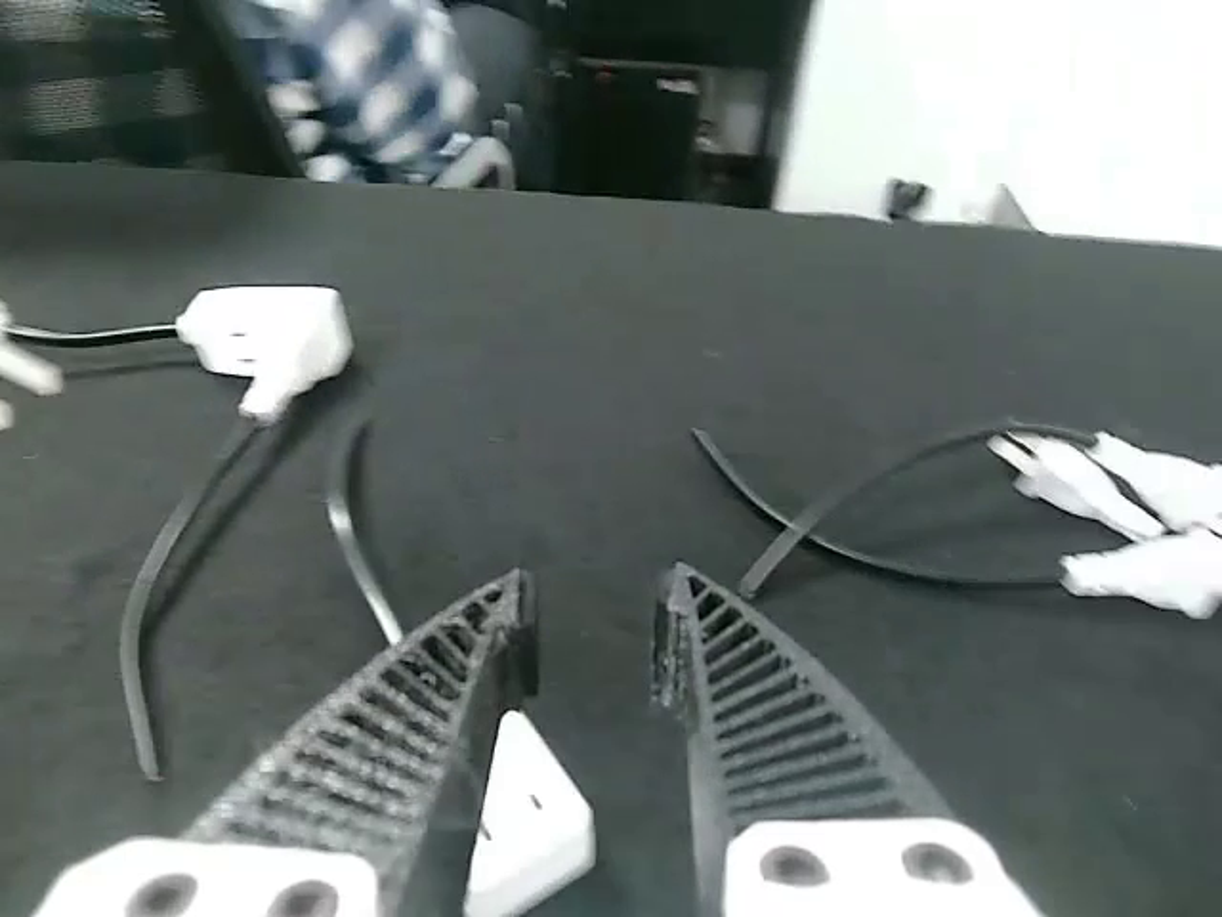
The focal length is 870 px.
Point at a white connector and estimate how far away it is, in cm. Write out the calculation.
Position in the image: (277, 335)
Opposite edges: (219, 373), (324, 287)
Size in the image = √((324 - 219)² + (373 - 287)²) = 136 px
True size ≈ 4.7 cm
Depth = focal length × true size / size in the image = 870 × 4.7 / 136 = 30.1 cm
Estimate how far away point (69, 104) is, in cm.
51.0
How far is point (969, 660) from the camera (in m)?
0.223
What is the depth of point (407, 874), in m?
0.078
